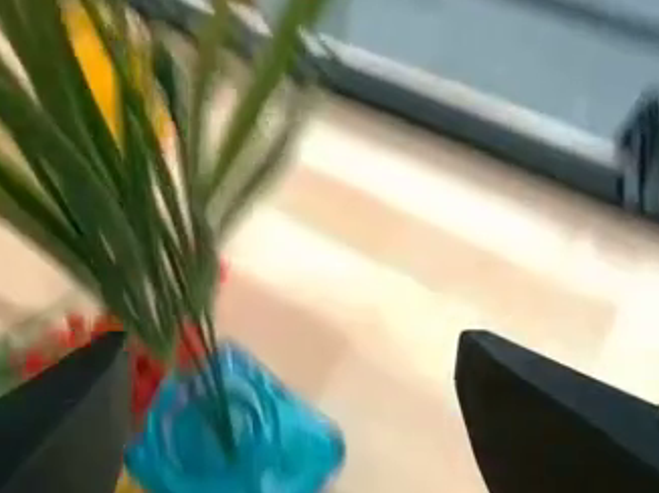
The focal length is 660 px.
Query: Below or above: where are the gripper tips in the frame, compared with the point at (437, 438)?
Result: above
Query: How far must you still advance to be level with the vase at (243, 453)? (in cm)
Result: about 9.0 centimeters
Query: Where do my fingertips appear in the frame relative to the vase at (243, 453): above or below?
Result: above
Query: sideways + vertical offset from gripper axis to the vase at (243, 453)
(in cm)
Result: left: 1.3 centimeters and down: 8.7 centimeters
